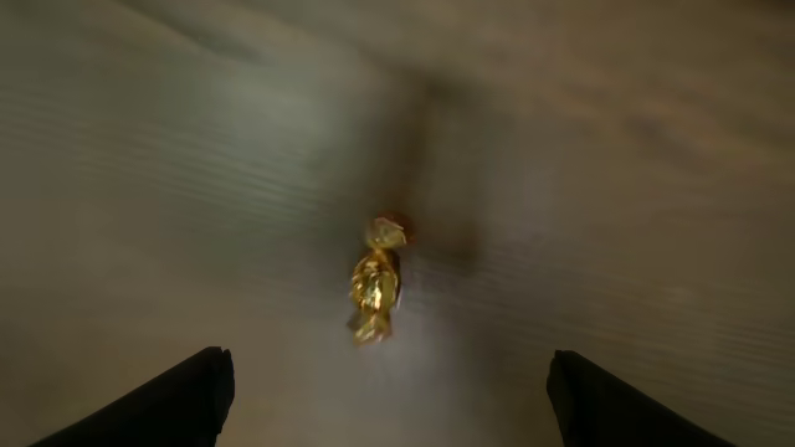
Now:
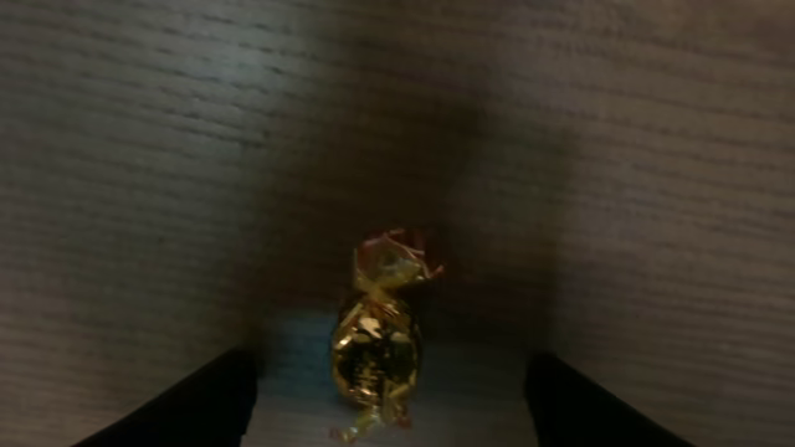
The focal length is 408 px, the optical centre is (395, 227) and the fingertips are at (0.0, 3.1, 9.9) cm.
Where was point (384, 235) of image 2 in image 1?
[383, 217]
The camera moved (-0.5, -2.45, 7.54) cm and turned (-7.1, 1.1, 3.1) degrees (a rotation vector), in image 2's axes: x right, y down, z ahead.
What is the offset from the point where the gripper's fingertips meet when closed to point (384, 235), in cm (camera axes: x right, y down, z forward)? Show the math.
Match in image 1: (383, 217)
Lens distortion: small
Corrected for the turn = (383, 217) rotated by (7.1, -1.1, -3.1) degrees = (373, 167)
Disparity in y = 167 − 235 = -68 px
Pixels from centre = 167 − 227 = -60 px
Depth = (focal length × move down − pixels from centre × move ahead) / disparity = (408 × (-2.45) − (-60) × 7.54) / (-68) = (-999.6 − (-452.4)) / (-68) = -547.2 / (-68) = 8.0 cm
Right of the camera = (x − centre x) × depth / focal length = (384 − 395) × 8.0 / 408 = -0.2 cm
Down from the camera = (y − centre y) × depth / focal length = (235 − 227) × 8.0 / 408 = 0.2 cm
From the fingertips = (right, down, depth) − fingertips = (-0.2, 0.2, 8.0) − (0.0, 3.1, 9.9) = (-0.2, -2.9, -1.9) cm
If I closed now, would that point be between the fingertips? no
